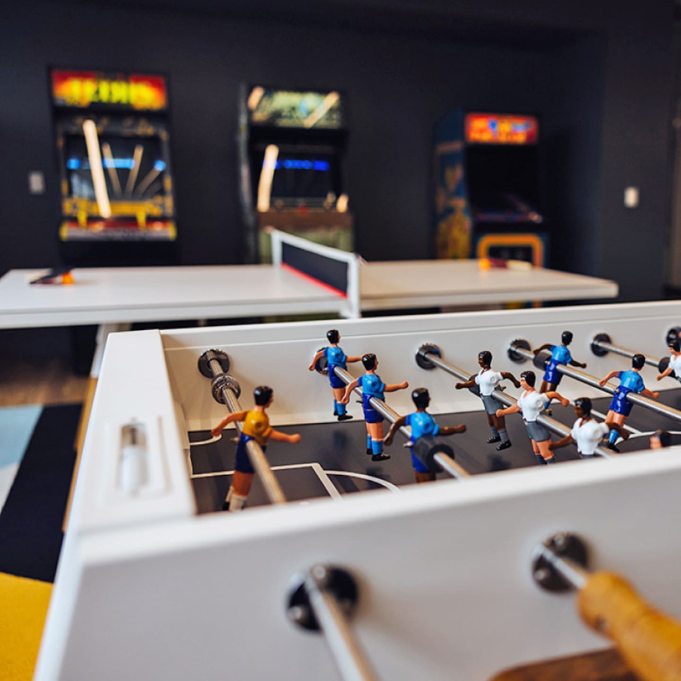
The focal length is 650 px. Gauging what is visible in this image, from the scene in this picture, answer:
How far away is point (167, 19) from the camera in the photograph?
454 cm

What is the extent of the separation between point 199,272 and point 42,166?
1.92 metres

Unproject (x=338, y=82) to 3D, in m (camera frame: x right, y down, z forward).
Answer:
(-0.02, -1.98, 4.99)

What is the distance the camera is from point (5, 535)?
78.2 inches

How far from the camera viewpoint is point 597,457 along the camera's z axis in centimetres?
90

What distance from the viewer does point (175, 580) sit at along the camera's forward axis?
19.0 inches

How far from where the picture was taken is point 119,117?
4.04 metres

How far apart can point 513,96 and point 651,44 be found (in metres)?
1.06

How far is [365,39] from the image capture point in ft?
16.3

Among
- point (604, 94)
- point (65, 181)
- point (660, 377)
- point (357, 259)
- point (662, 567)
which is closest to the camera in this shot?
point (662, 567)

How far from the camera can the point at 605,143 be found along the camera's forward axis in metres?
4.84

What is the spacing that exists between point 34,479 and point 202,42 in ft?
11.4

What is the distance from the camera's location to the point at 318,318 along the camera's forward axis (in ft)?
9.91

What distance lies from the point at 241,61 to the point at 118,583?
4.84 meters

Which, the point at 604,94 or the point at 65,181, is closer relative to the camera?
the point at 65,181

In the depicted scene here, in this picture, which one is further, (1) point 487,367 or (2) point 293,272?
(2) point 293,272

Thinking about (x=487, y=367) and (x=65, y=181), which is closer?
(x=487, y=367)

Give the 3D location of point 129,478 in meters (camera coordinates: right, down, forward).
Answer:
(-0.18, 0.12, 0.55)

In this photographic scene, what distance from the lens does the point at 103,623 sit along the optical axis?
488 millimetres

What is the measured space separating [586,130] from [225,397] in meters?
4.80

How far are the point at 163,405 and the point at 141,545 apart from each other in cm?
29

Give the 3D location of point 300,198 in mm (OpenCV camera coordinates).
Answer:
(-287, -1006, 4605)

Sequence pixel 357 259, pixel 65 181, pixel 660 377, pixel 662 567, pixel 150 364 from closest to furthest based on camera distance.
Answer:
pixel 662 567
pixel 150 364
pixel 660 377
pixel 357 259
pixel 65 181
